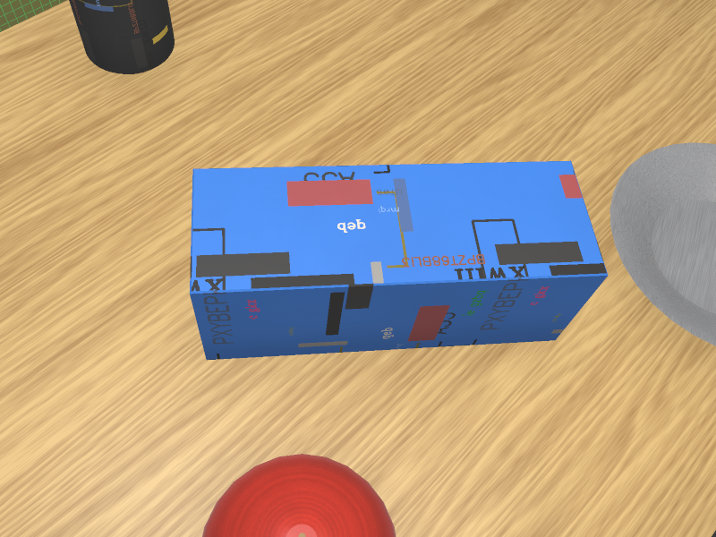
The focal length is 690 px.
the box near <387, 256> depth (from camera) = 0.325 metres
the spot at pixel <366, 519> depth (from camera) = 0.271 metres
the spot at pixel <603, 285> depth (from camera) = 0.420 metres
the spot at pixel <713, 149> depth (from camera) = 0.457 metres
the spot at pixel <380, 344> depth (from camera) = 0.376 metres
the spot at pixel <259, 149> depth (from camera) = 0.449 metres
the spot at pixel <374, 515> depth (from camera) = 0.277 metres
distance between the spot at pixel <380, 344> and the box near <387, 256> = 0.070 metres
